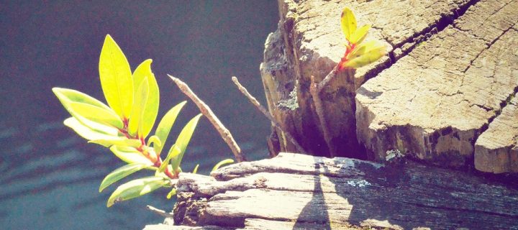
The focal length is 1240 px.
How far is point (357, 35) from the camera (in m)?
0.77
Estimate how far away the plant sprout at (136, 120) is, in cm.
79.4
